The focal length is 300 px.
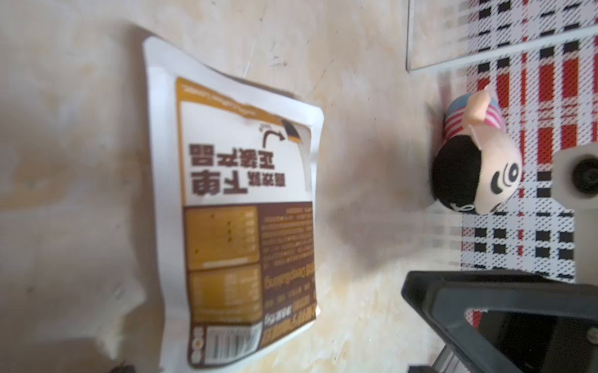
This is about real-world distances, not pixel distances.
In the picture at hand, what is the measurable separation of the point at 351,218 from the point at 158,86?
173 millimetres

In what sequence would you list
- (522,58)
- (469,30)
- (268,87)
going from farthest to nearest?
(469,30)
(522,58)
(268,87)

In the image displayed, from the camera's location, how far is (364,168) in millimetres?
253

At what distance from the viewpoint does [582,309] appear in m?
0.136

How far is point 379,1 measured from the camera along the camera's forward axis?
28.4cm

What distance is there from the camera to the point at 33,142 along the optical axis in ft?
0.247

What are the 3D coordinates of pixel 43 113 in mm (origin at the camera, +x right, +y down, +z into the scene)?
(-70, -19, 78)

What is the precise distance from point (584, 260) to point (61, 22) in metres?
0.263

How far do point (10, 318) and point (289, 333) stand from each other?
3.79 inches

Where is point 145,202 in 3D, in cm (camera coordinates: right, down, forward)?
(-5.4, 0.6, 10.0)

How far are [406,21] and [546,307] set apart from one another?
30.0 centimetres

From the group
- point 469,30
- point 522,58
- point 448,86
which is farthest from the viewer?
point 469,30

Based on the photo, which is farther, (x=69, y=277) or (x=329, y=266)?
(x=329, y=266)

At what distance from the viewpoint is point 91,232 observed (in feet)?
0.277

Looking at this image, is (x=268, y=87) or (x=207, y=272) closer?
(x=207, y=272)

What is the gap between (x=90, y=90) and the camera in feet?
0.287

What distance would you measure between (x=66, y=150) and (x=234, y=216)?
0.176ft

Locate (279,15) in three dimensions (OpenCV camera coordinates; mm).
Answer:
(-11, -84, 166)

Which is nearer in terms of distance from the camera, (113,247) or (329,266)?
(113,247)

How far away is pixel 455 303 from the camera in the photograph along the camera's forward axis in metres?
0.145

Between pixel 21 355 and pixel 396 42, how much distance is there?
1.144ft

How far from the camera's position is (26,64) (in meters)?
0.075

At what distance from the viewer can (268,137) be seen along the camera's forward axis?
12.4 cm
